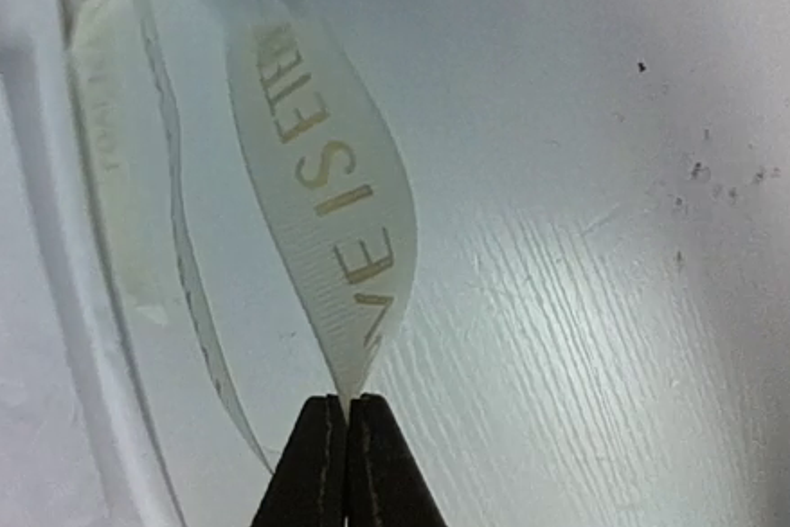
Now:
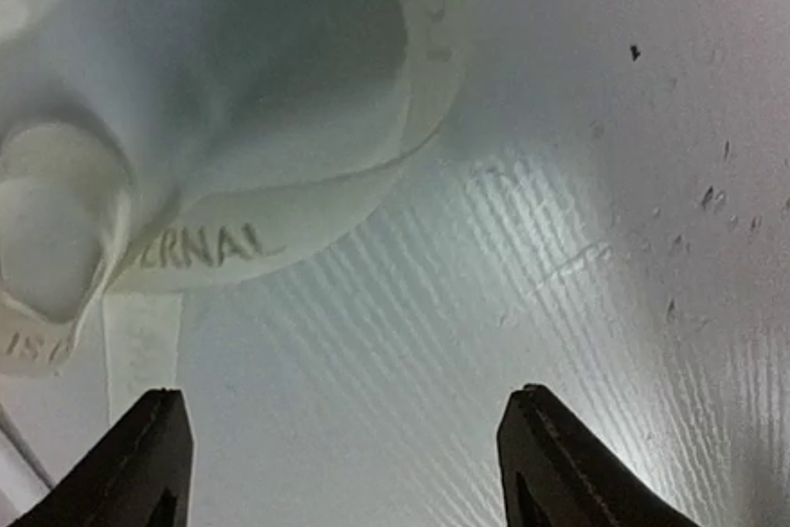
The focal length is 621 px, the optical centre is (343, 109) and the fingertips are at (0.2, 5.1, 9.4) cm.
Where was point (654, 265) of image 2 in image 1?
[662, 220]
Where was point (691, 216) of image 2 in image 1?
[686, 184]
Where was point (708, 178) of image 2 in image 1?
[696, 156]
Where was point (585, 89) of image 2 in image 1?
[608, 89]
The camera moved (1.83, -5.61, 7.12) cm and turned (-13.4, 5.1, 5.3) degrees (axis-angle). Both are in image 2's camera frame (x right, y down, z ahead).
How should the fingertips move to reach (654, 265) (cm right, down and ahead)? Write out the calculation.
In image 1: (662, 220)
Lens distortion: large, but it has little effect on this depth
With the camera's turn undone = (662, 220) rotated by (13.4, -5.1, -5.3) degrees = (594, 46)
Parallax in y = 46 − 265 = -219 px
Pixels from centre = 46 − 109 = -63 px
Depth = (focal length × move down − pixels from centre × move ahead) / parallax = (621 × (-5.61) − (-63) × 7.12) / (-219) = (-3483.81 − (-448.56)) / (-219) = -3035.25 / (-219) = 13.9 cm
Right of the camera ≈ 7.8 cm
Down from the camera ≈ 3.9 cm
Offset = (right, down, depth) − fingertips = (7.8, 3.9, 13.9) − (0.2, 5.1, 9.4) = (7.6, -1.2, 4.5) cm
Is that point where the fingertips would close? no
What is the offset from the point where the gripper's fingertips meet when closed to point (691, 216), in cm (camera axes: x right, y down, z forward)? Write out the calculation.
In image 1: (686, 184)
Lens distortion: large, but it has little effect on this depth
With the camera's turn undone = (686, 184) rotated by (13.4, -5.1, -5.3) degrees = (617, 10)
Parallax in y = 10 − 216 = -206 px
Pixels from centre = 10 − 109 = -99 px
Depth = (focal length × move down − pixels from centre × move ahead) / parallax = (621 × (-5.61) − (-99) × 7.12) / (-206) = (-3483.81 − (-704.88)) / (-206) = -2778.93 / (-206) = 13.5 cm
Right of the camera ≈ 8.6 cm
Down from the camera ≈ 2.7 cm
Offset = (right, down, depth) − fingertips = (8.6, 2.7, 13.5) − (0.2, 5.1, 9.4) = (8.4, -2.4, 4.1) cm
Is that point where the fingertips would close? no
